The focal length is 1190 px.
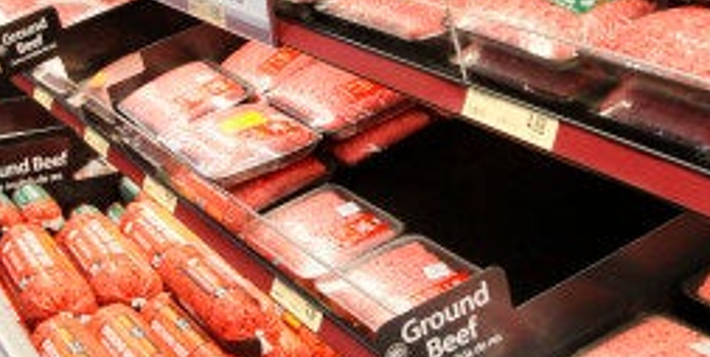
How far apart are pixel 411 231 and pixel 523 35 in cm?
66

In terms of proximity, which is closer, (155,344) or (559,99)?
(559,99)

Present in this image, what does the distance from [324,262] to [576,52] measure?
516 mm

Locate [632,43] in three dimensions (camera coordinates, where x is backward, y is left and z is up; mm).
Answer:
(-1349, -315, 153)

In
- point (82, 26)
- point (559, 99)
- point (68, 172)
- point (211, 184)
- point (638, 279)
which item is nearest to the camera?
point (559, 99)

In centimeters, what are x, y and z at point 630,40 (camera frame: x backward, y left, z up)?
(-136, -31, 16)

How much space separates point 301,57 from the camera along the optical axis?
2.31 metres

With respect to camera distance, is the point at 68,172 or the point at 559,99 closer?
the point at 559,99

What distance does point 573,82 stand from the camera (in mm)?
1301

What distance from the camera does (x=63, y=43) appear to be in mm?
2516

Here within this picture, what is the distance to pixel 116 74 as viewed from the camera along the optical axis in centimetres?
248

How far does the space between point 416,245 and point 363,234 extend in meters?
0.09

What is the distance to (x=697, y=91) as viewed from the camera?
113cm

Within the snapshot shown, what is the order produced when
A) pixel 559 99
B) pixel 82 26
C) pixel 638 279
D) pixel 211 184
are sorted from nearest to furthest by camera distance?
pixel 559 99, pixel 638 279, pixel 211 184, pixel 82 26

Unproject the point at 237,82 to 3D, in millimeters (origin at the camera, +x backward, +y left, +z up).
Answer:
(-2307, 229, 186)

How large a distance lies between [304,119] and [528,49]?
835mm

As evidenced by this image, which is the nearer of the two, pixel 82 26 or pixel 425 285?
pixel 425 285

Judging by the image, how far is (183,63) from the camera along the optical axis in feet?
8.11

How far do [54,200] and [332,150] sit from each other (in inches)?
40.5

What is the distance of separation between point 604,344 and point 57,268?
4.56ft

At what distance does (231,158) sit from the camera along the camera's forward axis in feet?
6.60

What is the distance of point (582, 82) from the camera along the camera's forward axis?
1.29 meters

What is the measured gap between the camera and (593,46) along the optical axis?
1.27 metres
